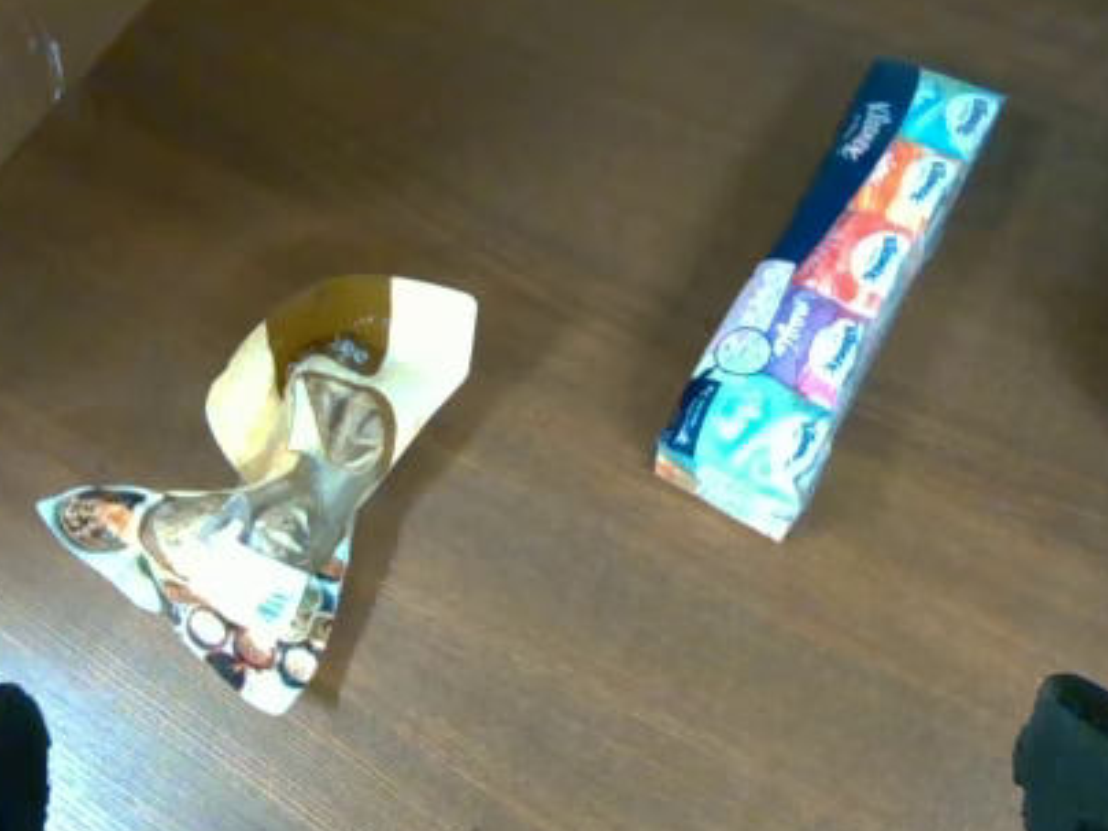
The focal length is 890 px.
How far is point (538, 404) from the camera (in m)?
0.477
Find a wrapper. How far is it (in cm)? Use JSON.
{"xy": [223, 558], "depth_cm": 40.7}
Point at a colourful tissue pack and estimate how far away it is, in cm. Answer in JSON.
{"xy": [747, 440], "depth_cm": 39.9}
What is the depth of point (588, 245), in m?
0.513
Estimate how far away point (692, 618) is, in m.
0.431
